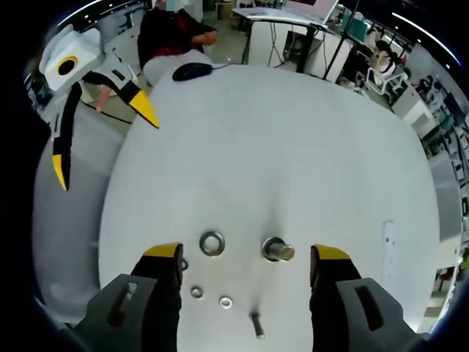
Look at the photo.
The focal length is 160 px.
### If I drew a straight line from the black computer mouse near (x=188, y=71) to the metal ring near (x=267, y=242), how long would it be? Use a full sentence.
The distance separating the black computer mouse near (x=188, y=71) and the metal ring near (x=267, y=242) is roughly 42.7 cm.

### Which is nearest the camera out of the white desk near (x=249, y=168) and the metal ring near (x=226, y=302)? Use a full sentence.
In the comparison between the white desk near (x=249, y=168) and the metal ring near (x=226, y=302), the closer to the camera is the metal ring.

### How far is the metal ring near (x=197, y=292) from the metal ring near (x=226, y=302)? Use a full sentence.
A string stretched from the metal ring near (x=197, y=292) to the metal ring near (x=226, y=302) would measure 4.3 cm.

